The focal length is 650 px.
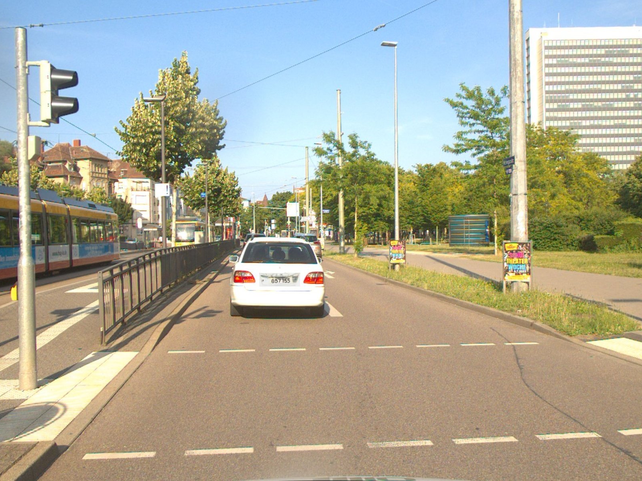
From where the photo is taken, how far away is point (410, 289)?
750 inches

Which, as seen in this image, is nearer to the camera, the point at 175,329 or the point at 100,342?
the point at 100,342

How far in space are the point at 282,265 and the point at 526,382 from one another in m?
5.35

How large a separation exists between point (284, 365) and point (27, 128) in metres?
3.77

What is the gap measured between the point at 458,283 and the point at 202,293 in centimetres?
684

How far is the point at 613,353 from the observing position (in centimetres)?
834

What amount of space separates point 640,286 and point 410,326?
7155mm

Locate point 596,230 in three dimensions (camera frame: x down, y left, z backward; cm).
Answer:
(-57, -1595, -3737)

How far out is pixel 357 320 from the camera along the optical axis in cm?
1167

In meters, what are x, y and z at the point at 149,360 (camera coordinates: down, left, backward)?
(1.44, 2.14, -8.14)

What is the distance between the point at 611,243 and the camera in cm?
3513

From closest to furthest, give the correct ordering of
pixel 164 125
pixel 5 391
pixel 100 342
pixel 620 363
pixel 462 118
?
pixel 5 391 → pixel 620 363 → pixel 100 342 → pixel 164 125 → pixel 462 118

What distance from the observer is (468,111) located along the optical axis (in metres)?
34.7

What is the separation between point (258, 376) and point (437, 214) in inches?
2715

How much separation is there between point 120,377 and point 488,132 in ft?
98.3

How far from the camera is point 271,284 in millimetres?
11119

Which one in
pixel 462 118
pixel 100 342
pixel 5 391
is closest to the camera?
pixel 5 391

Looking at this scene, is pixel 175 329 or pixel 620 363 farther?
pixel 175 329

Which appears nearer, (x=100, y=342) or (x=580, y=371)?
(x=580, y=371)

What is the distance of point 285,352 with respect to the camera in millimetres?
8640

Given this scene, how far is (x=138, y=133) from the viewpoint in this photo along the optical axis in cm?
1873

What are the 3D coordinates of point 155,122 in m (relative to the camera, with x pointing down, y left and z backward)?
(-3.26, 4.78, -18.73)

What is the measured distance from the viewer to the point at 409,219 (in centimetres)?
7548
